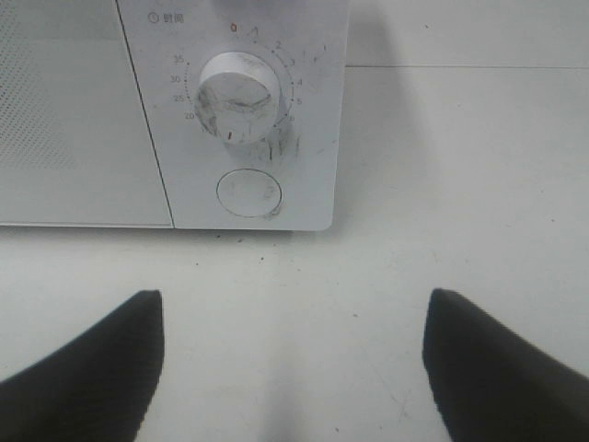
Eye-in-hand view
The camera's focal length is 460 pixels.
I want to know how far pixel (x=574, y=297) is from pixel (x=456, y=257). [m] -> 0.065
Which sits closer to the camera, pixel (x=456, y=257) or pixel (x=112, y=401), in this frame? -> pixel (x=112, y=401)
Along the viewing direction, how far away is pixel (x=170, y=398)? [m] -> 0.215
